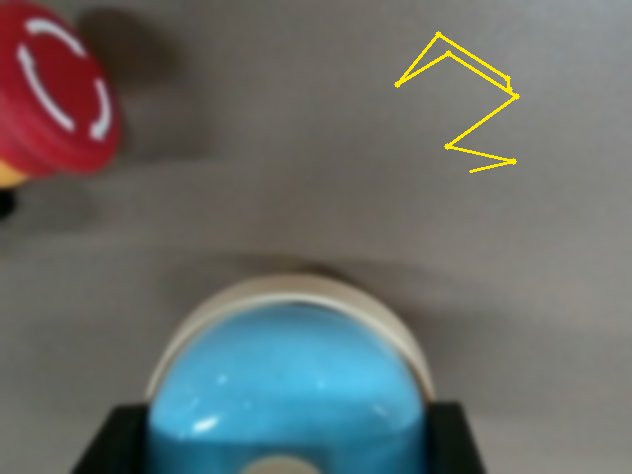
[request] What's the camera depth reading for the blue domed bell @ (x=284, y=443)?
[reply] 0.138 m.
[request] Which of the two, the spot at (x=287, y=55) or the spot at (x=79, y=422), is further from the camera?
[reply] The spot at (x=79, y=422).
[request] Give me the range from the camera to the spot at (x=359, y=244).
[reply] 0.175 m.
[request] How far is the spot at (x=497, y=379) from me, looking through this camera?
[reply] 0.185 m.
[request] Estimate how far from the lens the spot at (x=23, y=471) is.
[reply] 0.206 m.
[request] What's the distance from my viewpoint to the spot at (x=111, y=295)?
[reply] 0.185 m.
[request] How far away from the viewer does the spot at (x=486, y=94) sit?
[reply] 0.160 m.
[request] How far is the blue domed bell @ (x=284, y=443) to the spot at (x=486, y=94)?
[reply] 0.086 m.
